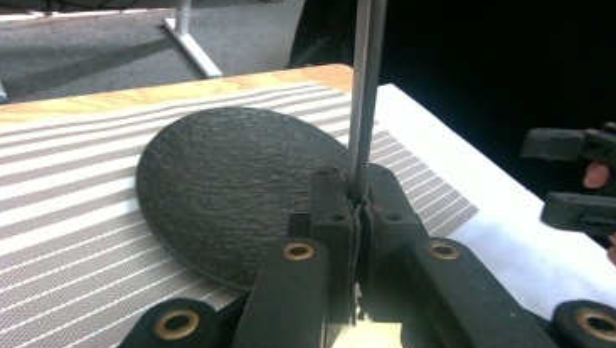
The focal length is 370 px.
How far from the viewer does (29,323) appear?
0.21 meters

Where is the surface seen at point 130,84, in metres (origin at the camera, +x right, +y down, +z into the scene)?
(-0.667, -0.335, 1.389)

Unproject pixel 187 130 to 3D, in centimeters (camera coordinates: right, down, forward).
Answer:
(-10.8, -3.9, 33.0)

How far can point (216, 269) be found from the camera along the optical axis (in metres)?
0.24

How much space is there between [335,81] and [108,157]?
0.35 metres

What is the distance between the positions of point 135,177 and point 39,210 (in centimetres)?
6.6

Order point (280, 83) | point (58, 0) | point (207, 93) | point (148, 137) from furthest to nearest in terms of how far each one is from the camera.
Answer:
point (58, 0)
point (280, 83)
point (207, 93)
point (148, 137)

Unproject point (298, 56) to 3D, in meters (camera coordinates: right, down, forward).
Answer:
(-0.038, -0.490, 1.534)

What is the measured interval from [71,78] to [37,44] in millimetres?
233

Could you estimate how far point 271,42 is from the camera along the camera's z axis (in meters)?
2.00

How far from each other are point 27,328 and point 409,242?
0.23m

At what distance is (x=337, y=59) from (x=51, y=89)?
1.02 meters

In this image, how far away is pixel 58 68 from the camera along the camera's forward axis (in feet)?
4.39

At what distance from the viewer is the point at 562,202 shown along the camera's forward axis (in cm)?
21.6

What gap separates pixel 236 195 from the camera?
0.31 meters

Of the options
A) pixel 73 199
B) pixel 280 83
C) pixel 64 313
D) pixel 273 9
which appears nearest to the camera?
pixel 64 313

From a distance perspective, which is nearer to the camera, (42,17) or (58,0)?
(42,17)

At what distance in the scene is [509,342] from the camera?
0.163 ft

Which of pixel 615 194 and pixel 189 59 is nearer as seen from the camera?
pixel 615 194

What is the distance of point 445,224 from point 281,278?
347 mm

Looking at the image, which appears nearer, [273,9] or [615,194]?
[615,194]

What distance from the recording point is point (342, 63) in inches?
57.55

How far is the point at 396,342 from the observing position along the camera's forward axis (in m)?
0.26
